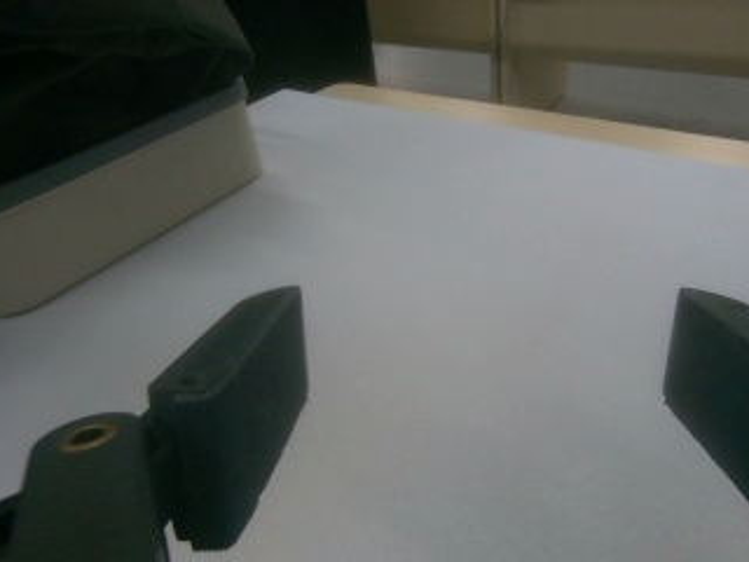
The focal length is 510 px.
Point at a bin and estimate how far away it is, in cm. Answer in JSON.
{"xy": [94, 211], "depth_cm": 35.4}
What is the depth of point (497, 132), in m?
0.513
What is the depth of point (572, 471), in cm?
23.0
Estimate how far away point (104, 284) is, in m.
0.367
